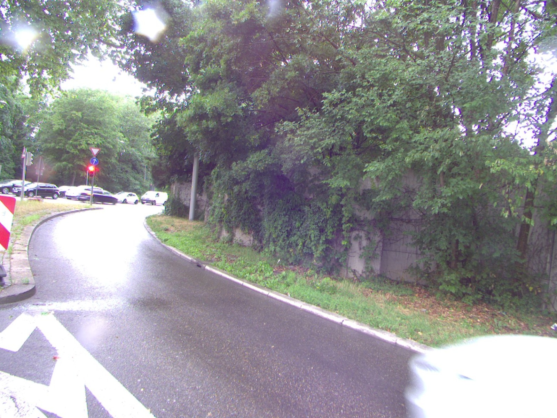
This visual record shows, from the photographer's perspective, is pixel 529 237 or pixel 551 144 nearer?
pixel 551 144

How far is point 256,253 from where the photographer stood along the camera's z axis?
11413 millimetres

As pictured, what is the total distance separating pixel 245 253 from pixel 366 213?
14.0 feet

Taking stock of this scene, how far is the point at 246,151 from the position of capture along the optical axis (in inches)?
422

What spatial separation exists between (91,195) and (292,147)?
3310cm

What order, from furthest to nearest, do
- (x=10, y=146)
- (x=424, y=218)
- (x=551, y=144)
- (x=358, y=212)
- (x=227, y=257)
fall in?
1. (x=10, y=146)
2. (x=227, y=257)
3. (x=358, y=212)
4. (x=424, y=218)
5. (x=551, y=144)

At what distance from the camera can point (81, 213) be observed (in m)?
22.7

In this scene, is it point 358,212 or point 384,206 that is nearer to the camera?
point 384,206

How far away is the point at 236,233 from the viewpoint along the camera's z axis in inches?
547

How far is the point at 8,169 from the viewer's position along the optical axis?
2063 inches

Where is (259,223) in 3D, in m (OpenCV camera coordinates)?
(-0.74, 0.52, 13.28)

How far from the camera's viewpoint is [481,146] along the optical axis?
4.82 m

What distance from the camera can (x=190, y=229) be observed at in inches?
699

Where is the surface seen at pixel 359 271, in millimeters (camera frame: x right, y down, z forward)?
(2239, 1663, 9365)

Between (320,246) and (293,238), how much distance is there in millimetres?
738

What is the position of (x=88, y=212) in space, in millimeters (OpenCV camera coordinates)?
(-12916, 251, 23691)

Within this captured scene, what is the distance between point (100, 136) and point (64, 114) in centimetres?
545

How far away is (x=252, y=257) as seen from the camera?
10627mm

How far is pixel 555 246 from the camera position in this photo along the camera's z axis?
23.6ft

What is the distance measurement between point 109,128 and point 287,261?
193 ft

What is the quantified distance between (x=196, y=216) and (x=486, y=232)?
65.9 ft

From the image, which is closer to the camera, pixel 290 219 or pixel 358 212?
pixel 358 212

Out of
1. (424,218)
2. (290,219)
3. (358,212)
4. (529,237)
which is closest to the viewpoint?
(529,237)
